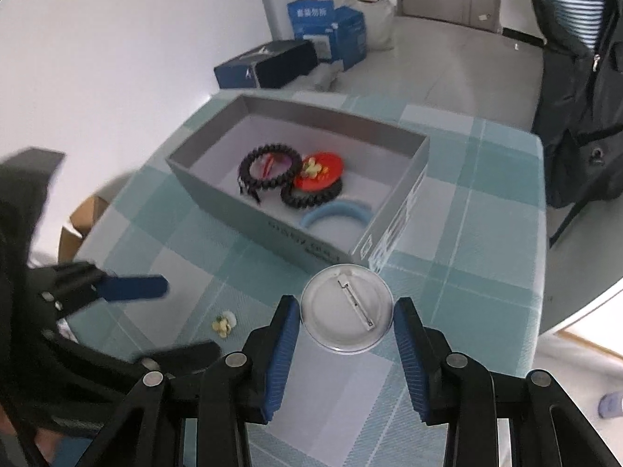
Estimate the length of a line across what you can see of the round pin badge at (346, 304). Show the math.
True size ~ 4.0 cm
Edges: (341, 354), (351, 264)
Apparent size = sqrt((351 - 341)**2 + (354 - 264)**2) = 91 px
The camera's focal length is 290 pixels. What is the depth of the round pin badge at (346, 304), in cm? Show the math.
Distance = focal length * true size / apparent size = 290 * 4.0 / 91 = 12.7 cm
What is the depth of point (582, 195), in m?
0.33
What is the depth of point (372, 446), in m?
0.13
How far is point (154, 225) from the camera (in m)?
0.24
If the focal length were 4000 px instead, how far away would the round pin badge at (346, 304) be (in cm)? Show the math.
Distance = focal length * true size / apparent size = 4000 * 4.0 / 91 = 175.8 cm
